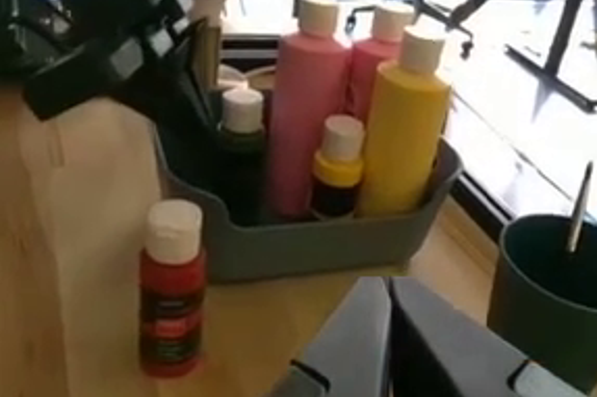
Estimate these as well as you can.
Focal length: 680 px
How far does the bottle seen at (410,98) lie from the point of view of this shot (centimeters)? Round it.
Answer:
42 centimeters or so.
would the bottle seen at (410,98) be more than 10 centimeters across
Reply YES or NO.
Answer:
NO
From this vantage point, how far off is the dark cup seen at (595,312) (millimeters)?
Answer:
Maybe 309 millimeters.
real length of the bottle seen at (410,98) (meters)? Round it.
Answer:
0.13 meters.
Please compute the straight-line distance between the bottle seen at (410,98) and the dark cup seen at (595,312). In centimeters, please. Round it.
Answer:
They're about 18 centimeters apart.
